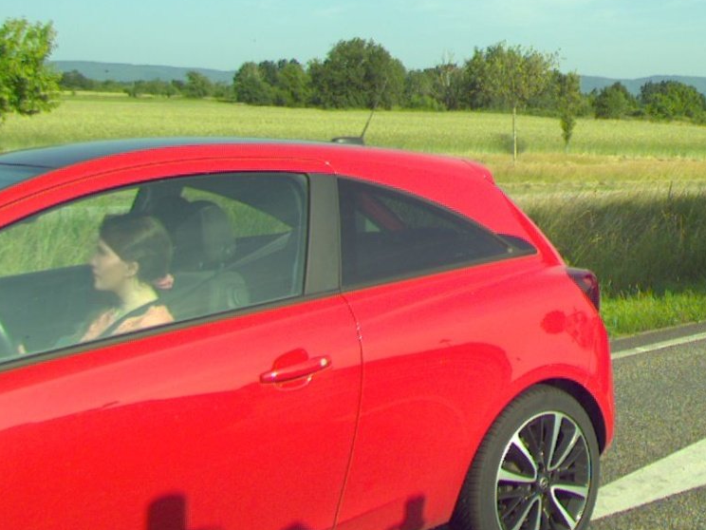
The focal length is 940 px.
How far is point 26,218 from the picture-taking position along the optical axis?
2.43m

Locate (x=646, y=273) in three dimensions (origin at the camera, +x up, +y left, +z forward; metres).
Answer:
(-0.11, -3.35, 10.50)

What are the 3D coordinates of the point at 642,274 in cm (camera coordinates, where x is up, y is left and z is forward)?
(-12, -323, 1025)

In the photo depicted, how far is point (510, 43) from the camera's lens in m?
30.9

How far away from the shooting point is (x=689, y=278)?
10865mm

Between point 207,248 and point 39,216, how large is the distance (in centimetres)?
160

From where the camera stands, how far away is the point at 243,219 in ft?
9.66

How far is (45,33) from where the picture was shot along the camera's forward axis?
26.3m

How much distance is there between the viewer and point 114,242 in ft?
9.53

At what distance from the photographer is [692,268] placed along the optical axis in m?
11.4

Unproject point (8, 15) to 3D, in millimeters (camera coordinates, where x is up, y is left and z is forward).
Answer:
(6431, 9001, 26090)

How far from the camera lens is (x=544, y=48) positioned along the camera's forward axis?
30739 mm

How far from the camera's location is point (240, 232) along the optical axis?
117 inches
